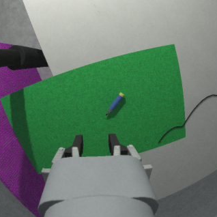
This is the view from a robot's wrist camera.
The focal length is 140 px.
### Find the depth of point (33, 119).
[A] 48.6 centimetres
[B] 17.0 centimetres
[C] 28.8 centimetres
[A]

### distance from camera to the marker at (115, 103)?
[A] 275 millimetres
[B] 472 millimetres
[B]

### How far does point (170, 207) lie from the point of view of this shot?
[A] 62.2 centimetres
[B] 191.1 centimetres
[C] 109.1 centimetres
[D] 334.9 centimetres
[B]

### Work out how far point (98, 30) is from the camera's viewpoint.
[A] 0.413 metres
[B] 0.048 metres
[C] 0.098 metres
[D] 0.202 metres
[A]

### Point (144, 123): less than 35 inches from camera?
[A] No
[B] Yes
[B]

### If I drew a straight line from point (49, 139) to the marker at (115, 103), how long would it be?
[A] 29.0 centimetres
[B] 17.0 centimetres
[A]

